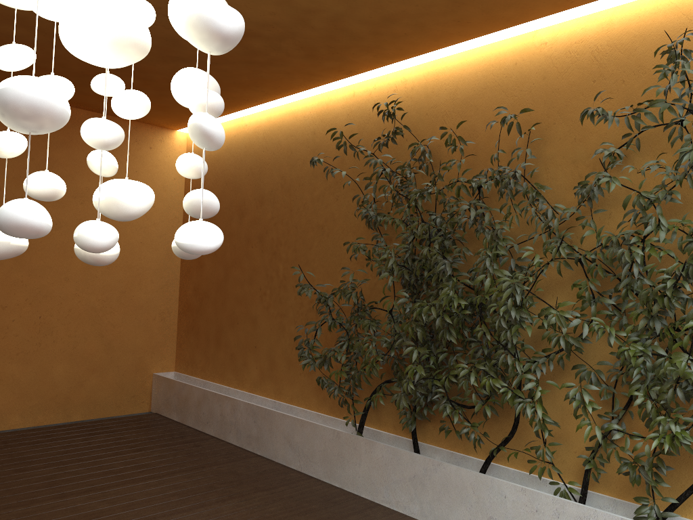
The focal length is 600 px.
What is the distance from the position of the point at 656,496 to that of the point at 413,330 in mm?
1464

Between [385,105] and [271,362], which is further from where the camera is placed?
[271,362]

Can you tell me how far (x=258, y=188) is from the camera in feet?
18.2

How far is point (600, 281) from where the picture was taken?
3.22 meters

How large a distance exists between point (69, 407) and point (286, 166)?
3.11 m

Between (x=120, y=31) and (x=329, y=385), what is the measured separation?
330 centimetres

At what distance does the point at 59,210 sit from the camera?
5.66 m

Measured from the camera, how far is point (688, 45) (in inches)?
117

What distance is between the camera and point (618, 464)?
3.10 metres

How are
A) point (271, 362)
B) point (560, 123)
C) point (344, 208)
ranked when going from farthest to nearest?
1. point (271, 362)
2. point (344, 208)
3. point (560, 123)

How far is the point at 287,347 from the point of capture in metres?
5.11

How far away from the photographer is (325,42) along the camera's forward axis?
3897 millimetres

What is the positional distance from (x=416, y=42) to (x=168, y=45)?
1666 mm

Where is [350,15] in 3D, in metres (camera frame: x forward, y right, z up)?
(3.49, 0.02, 1.42)

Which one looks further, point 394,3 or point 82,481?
point 82,481

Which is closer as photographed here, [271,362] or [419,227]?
[419,227]

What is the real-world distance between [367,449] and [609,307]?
1.87 meters

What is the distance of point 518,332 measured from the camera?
303cm

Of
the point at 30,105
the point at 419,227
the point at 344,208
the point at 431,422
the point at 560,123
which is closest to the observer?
the point at 30,105

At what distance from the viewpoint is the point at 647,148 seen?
3.08 metres

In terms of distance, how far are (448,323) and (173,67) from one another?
282 cm

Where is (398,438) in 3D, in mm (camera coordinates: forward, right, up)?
(4142, 362, -1231)

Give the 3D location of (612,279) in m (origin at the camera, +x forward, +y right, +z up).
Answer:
(3.02, 1.34, -0.10)
